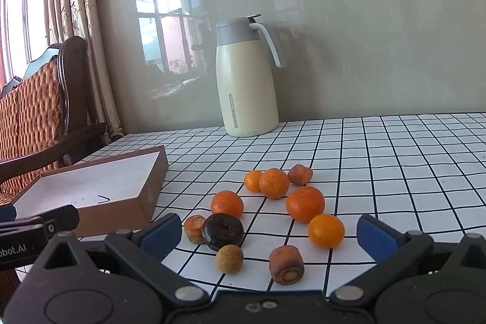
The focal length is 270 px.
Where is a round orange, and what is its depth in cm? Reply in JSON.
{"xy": [326, 229], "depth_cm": 24.2}
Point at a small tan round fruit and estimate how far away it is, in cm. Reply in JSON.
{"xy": [229, 258], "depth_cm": 23.0}
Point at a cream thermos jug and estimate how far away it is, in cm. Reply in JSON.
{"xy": [243, 63], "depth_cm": 56.9}
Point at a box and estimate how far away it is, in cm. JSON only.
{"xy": [114, 193], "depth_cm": 42.7}
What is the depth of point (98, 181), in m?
0.48
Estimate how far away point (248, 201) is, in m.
0.36
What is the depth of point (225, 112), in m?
0.62
